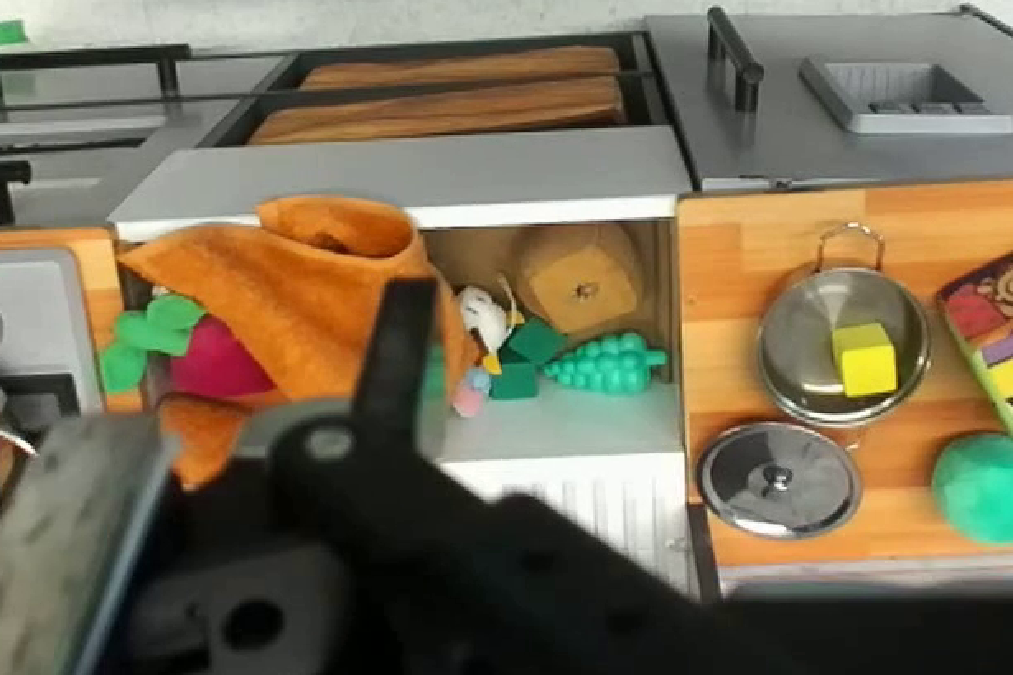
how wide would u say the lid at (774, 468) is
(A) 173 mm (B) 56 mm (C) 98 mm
(C)
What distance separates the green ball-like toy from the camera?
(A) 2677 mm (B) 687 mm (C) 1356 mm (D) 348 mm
(B)
